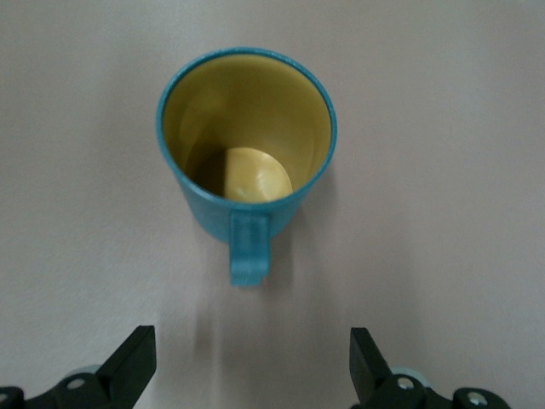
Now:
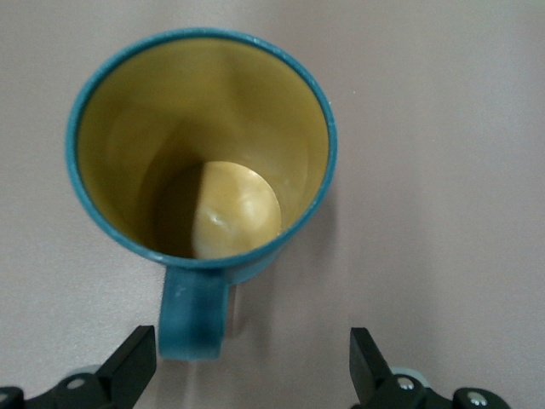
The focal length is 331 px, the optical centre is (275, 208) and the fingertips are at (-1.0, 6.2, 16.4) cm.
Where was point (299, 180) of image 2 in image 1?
[306, 159]
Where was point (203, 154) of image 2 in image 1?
[225, 143]
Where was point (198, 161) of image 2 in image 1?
[222, 149]
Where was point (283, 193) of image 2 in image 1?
[293, 170]
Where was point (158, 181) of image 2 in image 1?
[195, 164]
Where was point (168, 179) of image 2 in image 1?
[201, 163]
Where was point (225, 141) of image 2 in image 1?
[244, 129]
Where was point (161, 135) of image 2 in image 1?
[201, 127]
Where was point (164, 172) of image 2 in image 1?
[199, 157]
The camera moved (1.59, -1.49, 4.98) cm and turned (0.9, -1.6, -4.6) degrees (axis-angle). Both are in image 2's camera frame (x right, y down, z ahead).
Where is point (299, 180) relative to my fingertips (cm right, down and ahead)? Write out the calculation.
Match in image 1: (306, 159)
Lens distortion: small
Without the rotation = (306, 159) rotated by (-0.9, 1.6, 4.6) degrees = (319, 167)
Parallax in x = 319 − 299 = 20 px
Pixels from centre = 319 − 275 = 44 px
Depth = (focal length × move right − pixels from centre × move ahead) ÷ parallax = (331 × 1.59 − 44 × 4.98) ÷ 20 = (526.29 − 219.12) ÷ 20 = 307.17 ÷ 20 = 15.4 cm
Right of the camera = (x − centre x) × depth ÷ focal length = (299 − 275) × 15.4 ÷ 331 = 1.1 cm
Down from the camera = (y − centre y) × depth ÷ focal length = (180 − 208) × 15.4 ÷ 331 = -1.3 cm
Offset = (right, down, depth) − fingertips = (1.1, -1.3, 15.4) − (-1.0, 6.2, 16.4) = (2.1, -7.5, -1.0) cm
Between the fingers? no
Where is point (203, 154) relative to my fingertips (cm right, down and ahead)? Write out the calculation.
Match in image 1: (225, 143)
Lens distortion: small
Without the rotation = (225, 143) rotated by (-0.9, 1.6, 4.6) degrees = (240, 145)
Parallax in x = 240 − 203 = 37 px
Pixels from centre = 240 − 275 = -35 px
Depth = (focal length × move right − pixels from centre × move ahead) ÷ parallax = (331 × 1.59 − (-35) × 4.98) ÷ 37 = (526.29 − (-174.3)) ÷ 37 = 700.59 ÷ 37 = 18.9 cm
Right of the camera = (x − centre x) × depth ÷ focal length = (203 − 275) × 18.9 ÷ 331 = -4.1 cm
Down from the camera = (y − centre y) × depth ÷ focal length = (154 − 208) × 18.9 ÷ 331 = -3.1 cm
Offset = (right, down, depth) − fingertips = (-4.1, -3.1, 18.9) − (-1.0, 6.2, 16.4) = (-3.1, -9.3, 2.5) cm
Between the fingers? no
